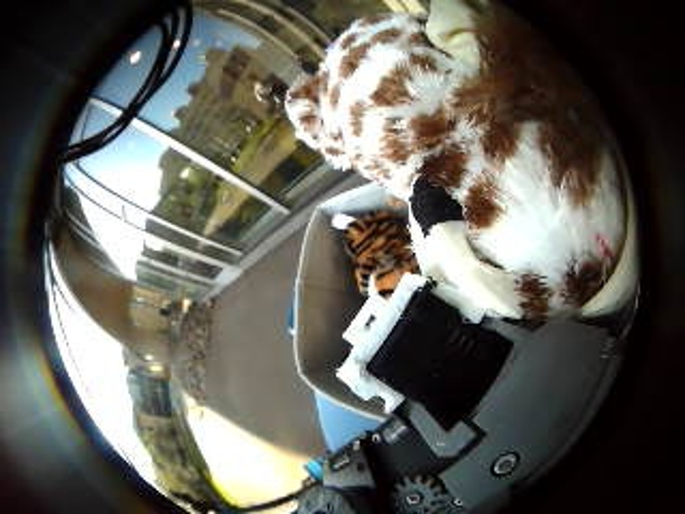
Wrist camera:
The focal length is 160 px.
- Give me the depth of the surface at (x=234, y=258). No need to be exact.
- 2.3 m
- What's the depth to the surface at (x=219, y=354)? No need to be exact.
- 2.2 m
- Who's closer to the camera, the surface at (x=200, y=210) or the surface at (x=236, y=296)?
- the surface at (x=200, y=210)
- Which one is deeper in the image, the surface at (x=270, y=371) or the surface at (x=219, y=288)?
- the surface at (x=219, y=288)
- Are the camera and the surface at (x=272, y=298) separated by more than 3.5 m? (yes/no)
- no
